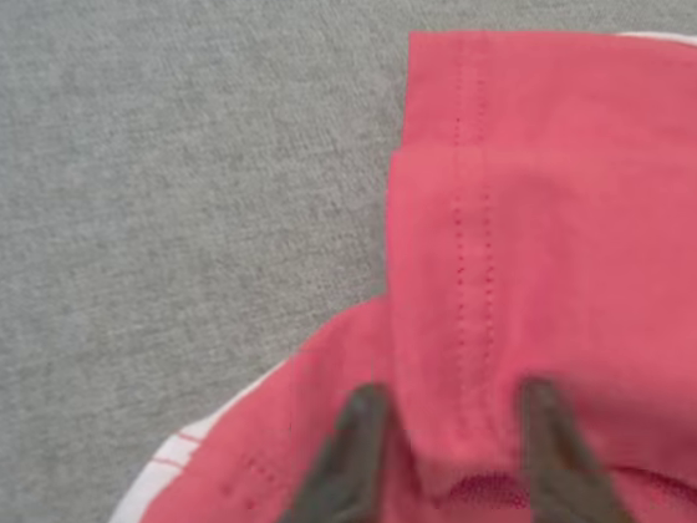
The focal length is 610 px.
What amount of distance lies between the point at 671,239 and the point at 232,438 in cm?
8.3

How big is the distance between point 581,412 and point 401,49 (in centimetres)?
11.0

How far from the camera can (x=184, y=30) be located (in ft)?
0.53

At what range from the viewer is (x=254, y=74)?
0.16 meters

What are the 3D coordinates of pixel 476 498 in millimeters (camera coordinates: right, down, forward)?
(23, 42, 103)

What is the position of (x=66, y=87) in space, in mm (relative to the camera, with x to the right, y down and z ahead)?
(-60, -37, 148)

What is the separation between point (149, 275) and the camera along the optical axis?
125mm

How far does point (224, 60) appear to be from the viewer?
0.16 m

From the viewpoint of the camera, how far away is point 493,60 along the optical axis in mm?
149

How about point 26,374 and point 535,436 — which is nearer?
point 535,436

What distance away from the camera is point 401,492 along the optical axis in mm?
102

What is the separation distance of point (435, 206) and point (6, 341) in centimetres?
8.0

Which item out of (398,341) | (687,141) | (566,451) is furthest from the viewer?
(687,141)

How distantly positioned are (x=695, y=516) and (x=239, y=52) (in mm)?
144

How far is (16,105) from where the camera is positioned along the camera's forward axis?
144 mm

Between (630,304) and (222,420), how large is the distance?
2.84 inches

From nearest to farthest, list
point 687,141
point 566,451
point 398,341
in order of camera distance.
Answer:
1. point 566,451
2. point 398,341
3. point 687,141

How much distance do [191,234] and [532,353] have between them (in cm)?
7.2

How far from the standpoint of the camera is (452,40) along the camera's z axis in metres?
0.15

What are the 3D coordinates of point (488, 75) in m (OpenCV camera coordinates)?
(0.033, -0.044, 0.147)

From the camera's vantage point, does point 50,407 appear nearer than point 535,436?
No

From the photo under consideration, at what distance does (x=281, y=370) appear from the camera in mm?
112
